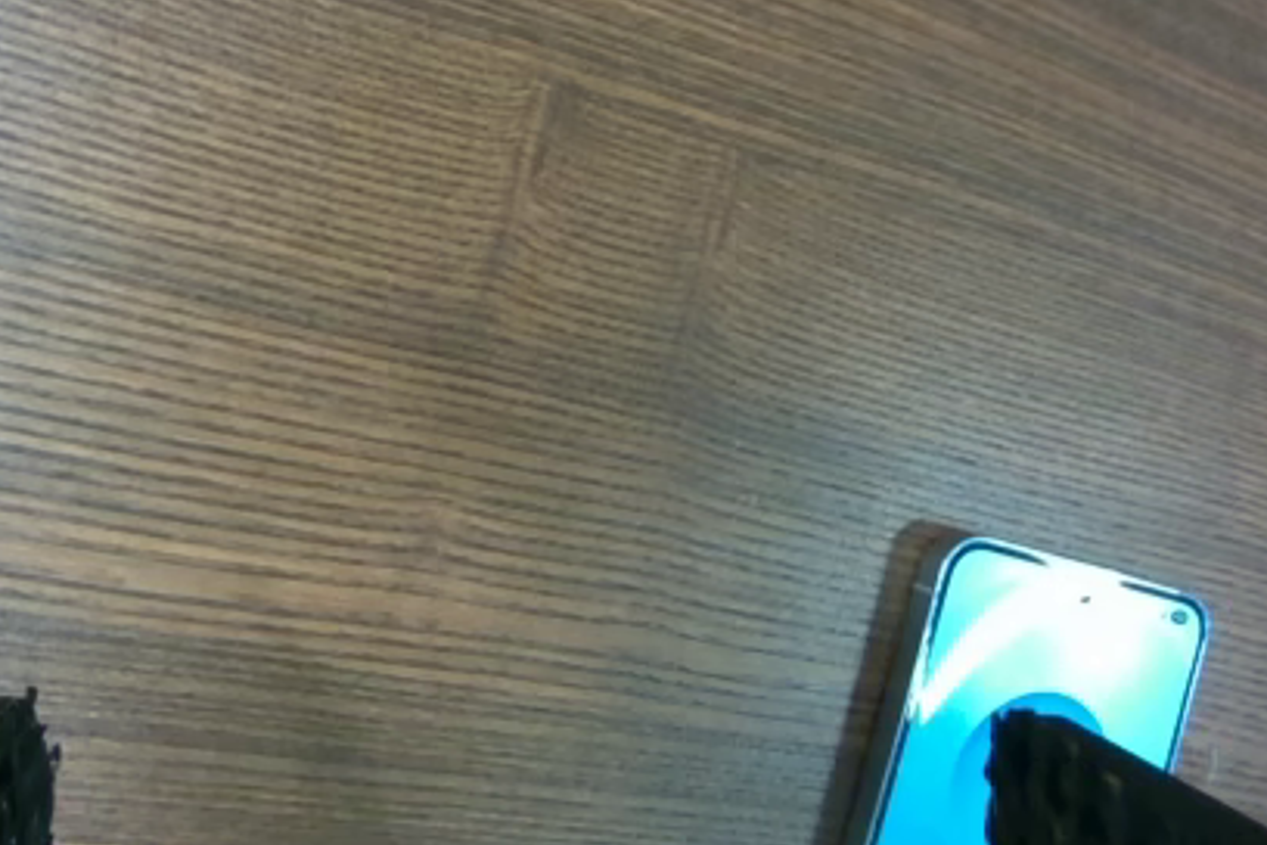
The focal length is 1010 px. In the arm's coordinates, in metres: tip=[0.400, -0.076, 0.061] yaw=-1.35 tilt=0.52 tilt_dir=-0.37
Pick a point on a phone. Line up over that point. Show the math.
Phone: at (1051, 635)
Spot straight below the gripper: (396, 591)
Error right in the image ≈ 0.130 m
Error up in the image ≈ -0.015 m
Image right, in the arm's axes = (cos(yaw), sin(yaw)) = (cos(-1.35), sin(-1.35)) = (0.219, -0.976)
Image up, in the arm's axes = (-sin(yaw), cos(yaw)) = (0.976, 0.219)
Move = error right × image right + error up × image up = 0.130 × (0.219, -0.976) + (-0.015) × (0.976, 0.219) = (0.014, -0.130) m
New position = tip + move = (0.400, -0.076) + (0.014, -0.130) = (0.414, -0.206) m
Distance to move = √(0.014² + (-0.130)²) = 0.131 m
Lined up before the move (within 0.02 m)? 0.131 ≥ 0.02, so no
